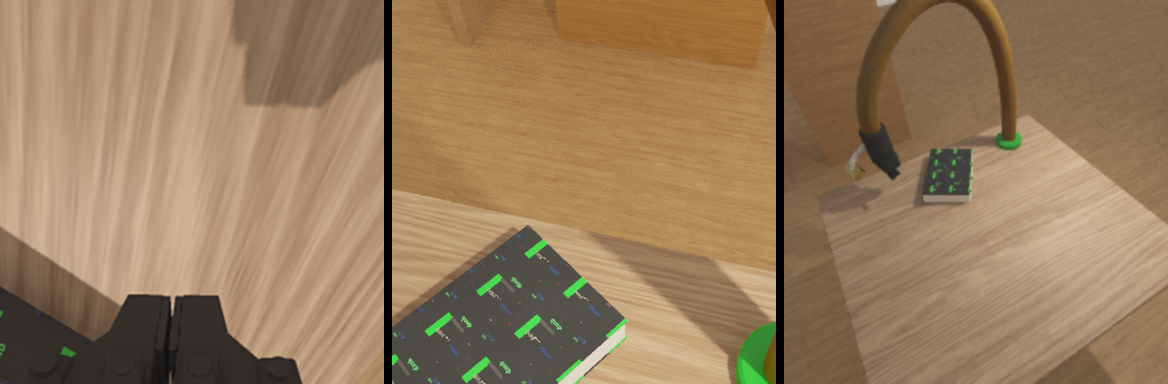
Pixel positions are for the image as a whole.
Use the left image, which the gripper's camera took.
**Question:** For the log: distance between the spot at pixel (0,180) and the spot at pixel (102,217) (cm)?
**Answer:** 4 centimeters

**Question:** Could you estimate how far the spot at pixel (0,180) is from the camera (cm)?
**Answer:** 14 centimeters

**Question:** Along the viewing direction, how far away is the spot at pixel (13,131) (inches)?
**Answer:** 5 inches

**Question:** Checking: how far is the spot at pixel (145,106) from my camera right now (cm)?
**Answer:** 12 centimeters

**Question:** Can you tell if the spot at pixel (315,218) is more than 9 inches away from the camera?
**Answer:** No

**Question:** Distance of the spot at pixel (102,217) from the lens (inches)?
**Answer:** 6 inches

